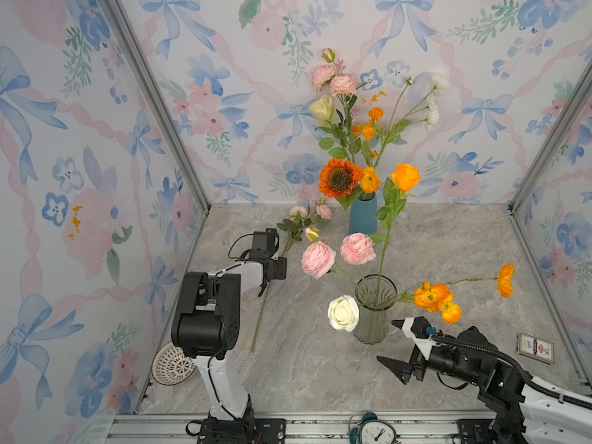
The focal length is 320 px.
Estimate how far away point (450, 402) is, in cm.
81.0
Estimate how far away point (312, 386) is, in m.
0.83
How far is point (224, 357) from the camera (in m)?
0.55
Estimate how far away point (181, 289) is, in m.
0.54
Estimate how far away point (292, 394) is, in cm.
82.3
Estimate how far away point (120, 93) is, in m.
0.80
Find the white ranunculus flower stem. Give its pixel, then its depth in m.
(427, 113), 0.854 m
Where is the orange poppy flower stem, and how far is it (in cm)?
(371, 180), 73.6 cm
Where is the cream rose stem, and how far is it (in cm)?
(322, 108), 84.5 cm
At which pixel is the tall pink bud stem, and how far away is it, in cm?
(329, 54), 81.7 cm
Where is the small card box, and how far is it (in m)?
(543, 350), 0.873 m
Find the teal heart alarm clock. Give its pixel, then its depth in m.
(376, 439), 0.717 m
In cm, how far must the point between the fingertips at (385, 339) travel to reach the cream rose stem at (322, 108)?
59.8
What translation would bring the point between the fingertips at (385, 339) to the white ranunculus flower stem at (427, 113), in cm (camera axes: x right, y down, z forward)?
12.7, -56.2, 11.5
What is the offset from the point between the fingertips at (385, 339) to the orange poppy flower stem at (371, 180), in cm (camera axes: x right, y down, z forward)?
-3.2, -36.3, -0.3
